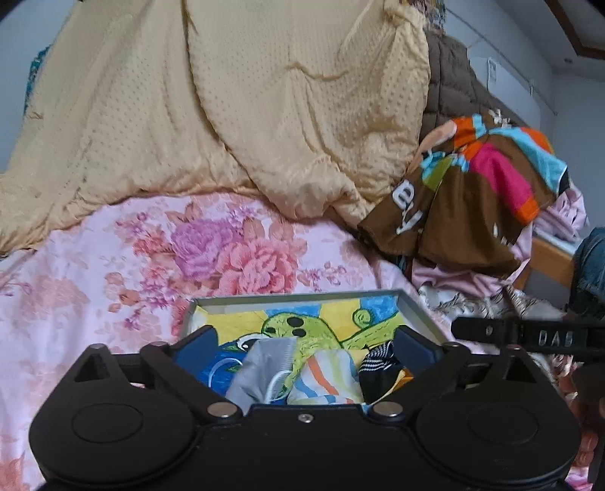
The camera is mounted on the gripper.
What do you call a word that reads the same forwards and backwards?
a palindrome
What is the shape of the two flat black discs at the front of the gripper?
round
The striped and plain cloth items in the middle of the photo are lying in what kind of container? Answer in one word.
tray
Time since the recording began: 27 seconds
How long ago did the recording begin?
The recording began 27 seconds ago.
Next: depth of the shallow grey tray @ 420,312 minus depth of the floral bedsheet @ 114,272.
6.6 cm
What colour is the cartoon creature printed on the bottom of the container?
green
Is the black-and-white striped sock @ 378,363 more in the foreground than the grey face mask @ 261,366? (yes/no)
no
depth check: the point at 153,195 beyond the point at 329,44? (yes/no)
no
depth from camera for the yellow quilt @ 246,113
63.8 cm
